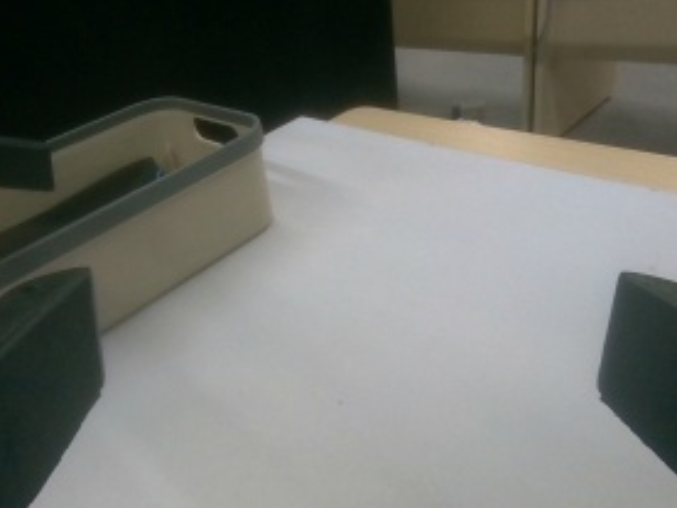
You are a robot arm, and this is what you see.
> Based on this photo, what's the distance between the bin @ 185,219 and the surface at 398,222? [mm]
Looks like 169 mm.
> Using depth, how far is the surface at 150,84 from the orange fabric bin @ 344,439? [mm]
I can't find the orange fabric bin in this picture.
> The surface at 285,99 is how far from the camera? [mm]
Approximately 1341 mm.
